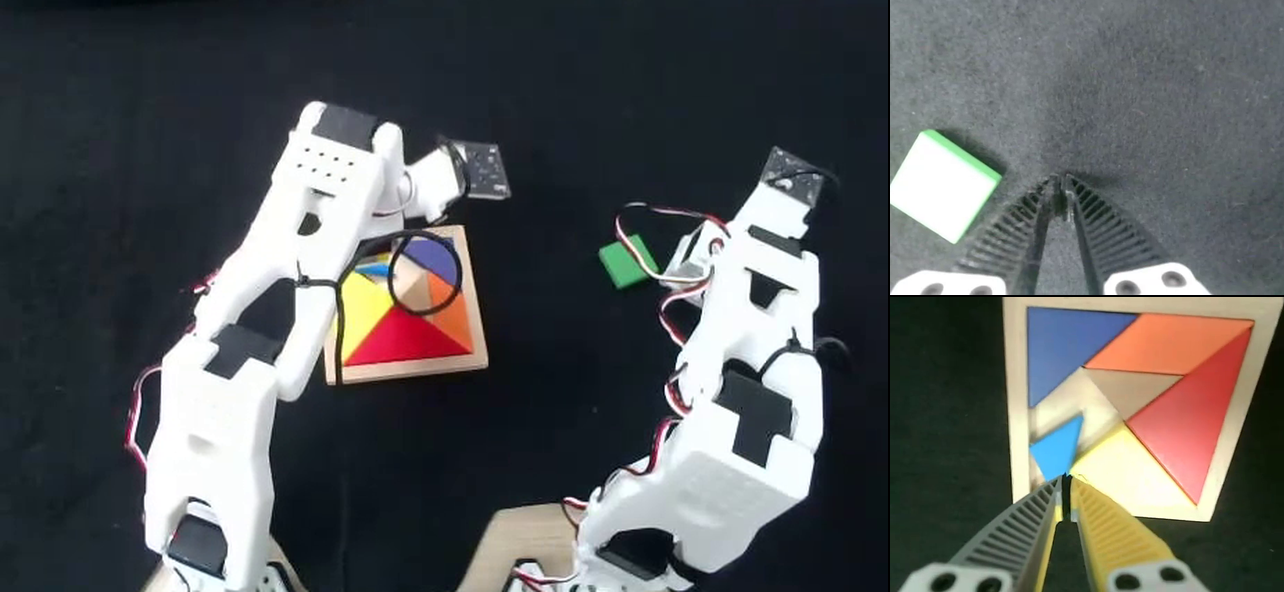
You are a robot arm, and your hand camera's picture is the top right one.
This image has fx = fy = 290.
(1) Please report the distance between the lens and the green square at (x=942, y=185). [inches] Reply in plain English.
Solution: The green square at (x=942, y=185) lies at roughly 4.6 in from the camera.
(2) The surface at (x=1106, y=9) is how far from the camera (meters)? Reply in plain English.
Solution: The distance between the lens and the surface at (x=1106, y=9) is 0.109 m.
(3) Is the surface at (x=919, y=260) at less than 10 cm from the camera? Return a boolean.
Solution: false
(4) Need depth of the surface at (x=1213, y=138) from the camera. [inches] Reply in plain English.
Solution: The surface at (x=1213, y=138) appears at a camera distance of 4.6 in.
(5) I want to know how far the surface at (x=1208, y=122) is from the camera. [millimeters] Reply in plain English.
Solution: From the viewpoint of this photo, the surface at (x=1208, y=122) is 116 mm away.
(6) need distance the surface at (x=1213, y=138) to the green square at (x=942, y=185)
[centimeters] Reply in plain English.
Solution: As the crow flies, the surface at (x=1213, y=138) to the green square at (x=942, y=185) is 10.9 cm.
